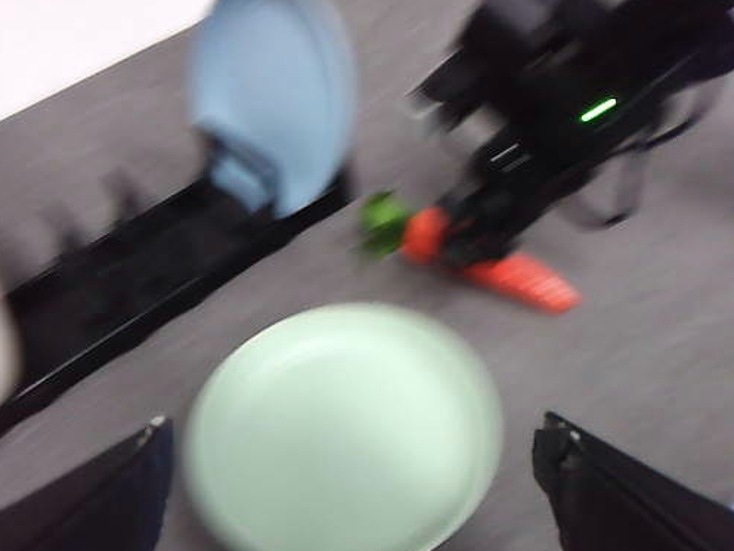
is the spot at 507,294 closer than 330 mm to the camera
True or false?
false
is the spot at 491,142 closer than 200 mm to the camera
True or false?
false
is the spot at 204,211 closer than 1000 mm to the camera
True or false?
true
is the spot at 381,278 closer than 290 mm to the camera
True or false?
false
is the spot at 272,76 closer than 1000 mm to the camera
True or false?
true
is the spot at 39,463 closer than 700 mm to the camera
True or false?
true
